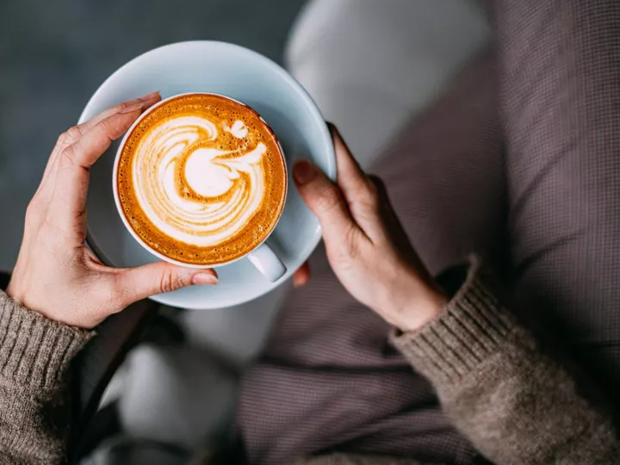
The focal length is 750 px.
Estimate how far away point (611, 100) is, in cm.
47.9
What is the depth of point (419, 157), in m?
0.545
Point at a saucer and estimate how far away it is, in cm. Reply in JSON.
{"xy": [236, 85], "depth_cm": 44.1}
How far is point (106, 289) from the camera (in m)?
0.415
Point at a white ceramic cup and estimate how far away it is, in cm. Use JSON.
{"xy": [254, 256], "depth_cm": 41.0}
